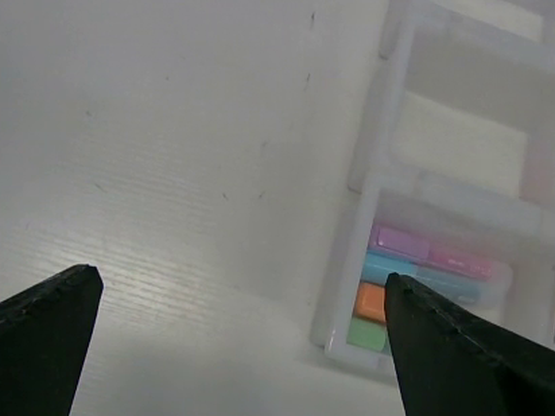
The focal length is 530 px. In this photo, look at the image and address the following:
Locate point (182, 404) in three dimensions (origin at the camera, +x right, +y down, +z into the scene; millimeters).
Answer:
(-64, 133, 350)

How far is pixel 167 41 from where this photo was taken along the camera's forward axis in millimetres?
409

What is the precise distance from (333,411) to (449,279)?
12.9 centimetres

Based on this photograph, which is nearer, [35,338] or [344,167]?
[35,338]

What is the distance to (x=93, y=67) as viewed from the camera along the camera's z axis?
1.287 feet

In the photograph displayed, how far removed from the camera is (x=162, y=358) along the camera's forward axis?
0.35 metres

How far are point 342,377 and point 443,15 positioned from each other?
0.865 ft

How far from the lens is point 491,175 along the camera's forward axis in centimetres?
44.2

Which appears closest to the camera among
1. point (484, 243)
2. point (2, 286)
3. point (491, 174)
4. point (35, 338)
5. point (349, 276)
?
point (35, 338)

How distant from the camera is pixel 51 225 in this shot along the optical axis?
14.16 inches

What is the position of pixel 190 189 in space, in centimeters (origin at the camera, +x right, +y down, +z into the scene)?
(-6.4, -1.4, 38.6)

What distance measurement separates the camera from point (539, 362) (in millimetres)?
84

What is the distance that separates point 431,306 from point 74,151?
1.057 ft

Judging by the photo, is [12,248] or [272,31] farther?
[272,31]

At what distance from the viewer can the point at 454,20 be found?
373mm

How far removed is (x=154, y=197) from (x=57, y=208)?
0.07 m

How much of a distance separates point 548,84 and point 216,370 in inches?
12.45

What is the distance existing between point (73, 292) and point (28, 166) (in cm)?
27.1

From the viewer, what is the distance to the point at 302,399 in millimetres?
368

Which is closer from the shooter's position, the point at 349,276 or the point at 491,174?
the point at 349,276

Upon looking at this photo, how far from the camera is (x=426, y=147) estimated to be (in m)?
0.43

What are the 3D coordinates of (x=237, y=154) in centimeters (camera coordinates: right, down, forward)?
(-3.0, -4.0, 40.0)

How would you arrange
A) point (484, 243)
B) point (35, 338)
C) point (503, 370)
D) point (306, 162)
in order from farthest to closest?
point (306, 162) → point (484, 243) → point (35, 338) → point (503, 370)
